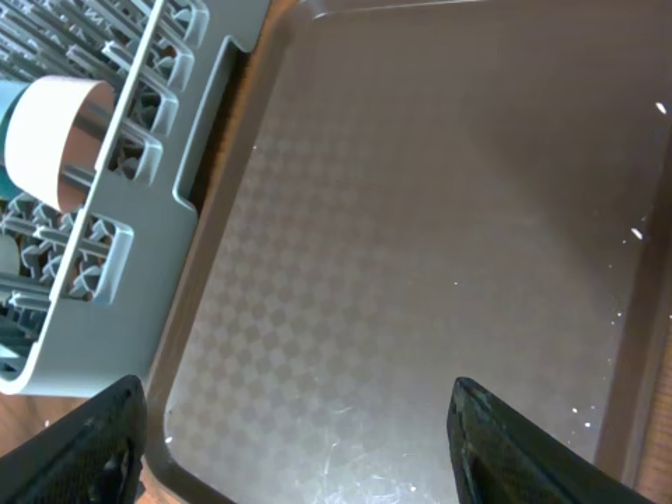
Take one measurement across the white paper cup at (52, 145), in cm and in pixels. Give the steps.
Real size ≈ 9.8 cm
Opposite edges: (38, 197), (71, 78)
Apparent size = √((71 - 38)² + (197 - 78)²) = 123 px
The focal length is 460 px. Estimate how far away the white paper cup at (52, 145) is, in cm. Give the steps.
Distance = focal length × real size / apparent size = 460 × 9.8 / 123 = 36.7 cm
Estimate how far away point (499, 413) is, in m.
0.072
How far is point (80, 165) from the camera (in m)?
0.352
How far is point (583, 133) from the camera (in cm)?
26.1
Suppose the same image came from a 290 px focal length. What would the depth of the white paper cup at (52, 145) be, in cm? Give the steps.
Distance = focal length × real size / apparent size = 290 × 9.8 / 123 = 23.1 cm
